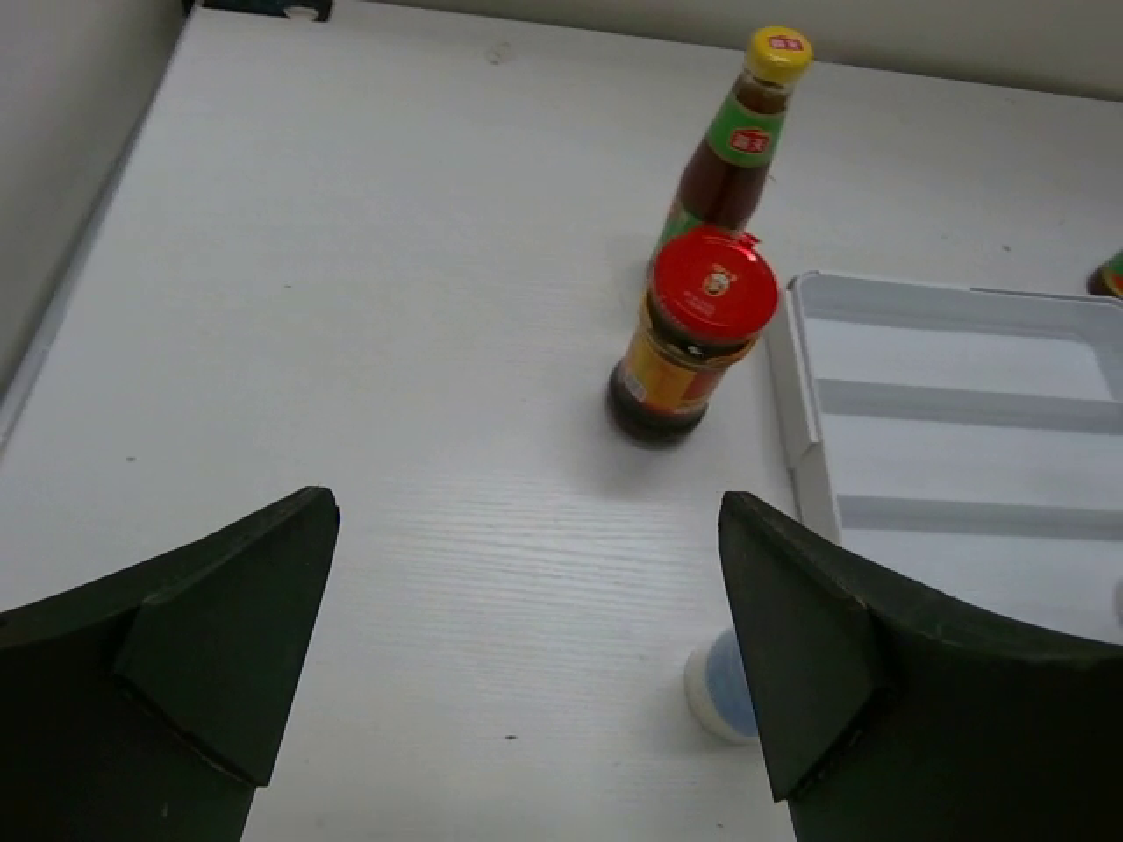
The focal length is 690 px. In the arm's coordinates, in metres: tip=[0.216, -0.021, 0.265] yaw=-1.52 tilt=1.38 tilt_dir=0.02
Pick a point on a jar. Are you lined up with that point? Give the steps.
Jar: pixel (711, 299)
Where the gripper would land if it went straight down: (470, 681)
Offset right in the image ≈ 0.102 m
Offset up in the image ≈ 0.161 m
Image right, in the arm's axes = (cos(yaw), sin(yaw)) = (cos(-1.52), sin(-1.52)) = (0.051, -0.999)
Image up, in the arm's axes = (-sin(yaw), cos(yaw)) = (0.999, 0.051)
Move = offset right * image right + offset up * image up = 0.102 * (0.051, -0.999) + 0.161 * (0.999, 0.051) = (0.166, -0.094) m
Target = tip + move = (0.216, -0.021) + (0.166, -0.094) = (0.382, -0.115) m
Distance to move = sqrt(0.166^2 + (-0.094)^2) = 0.191 m
Lined up (within 0.02 m)? 0.191 >= 0.02, so no
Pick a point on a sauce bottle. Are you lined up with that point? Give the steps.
Sauce bottle: pixel (723, 179)
Where the gripper would land if it went straight down: (470, 681)
Offset right in the image ≈ 0.129 m
Offset up in the image ≈ 0.267 m
Image right, in the arm's axes = (cos(yaw), sin(yaw)) = (cos(-1.52), sin(-1.52)) = (0.051, -0.999)
Image up, in the arm's axes = (-sin(yaw), cos(yaw)) = (0.999, 0.051)
Move = offset right * image right + offset up * image up = 0.129 * (0.051, -0.999) + 0.267 * (0.999, 0.051) = (0.273, -0.115) m
Target = tip + move = (0.216, -0.021) + (0.273, -0.115) = (0.489, -0.136) m
Distance to move = sqrt(0.273^2 + (-0.115)^2) = 0.296 m
Lined up (within 0.02 m)? 0.296 >= 0.02, so no
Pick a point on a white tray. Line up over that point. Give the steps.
White tray: pixel (953, 416)
Where the gripper would land if it went straight down: (470, 681)
Offset right in the image ≈ 0.328 m
Offset up in the image ≈ 0.180 m
Image right, in the arm's axes = (cos(yaw), sin(yaw)) = (cos(-1.52), sin(-1.52)) = (0.051, -0.999)
Image up, in the arm's axes = (-sin(yaw), cos(yaw)) = (0.999, 0.051)
Move = offset right * image right + offset up * image up = 0.328 * (0.051, -0.999) + 0.180 * (0.999, 0.051) = (0.197, -0.318) m
Target = tip + move = (0.216, -0.021) + (0.197, -0.318) = (0.413, -0.339) m
Distance to move = sqrt(0.197^2 + (-0.318)^2) = 0.374 m
Lined up to begin with (within 0.02 m)? 0.374 >= 0.02, so no
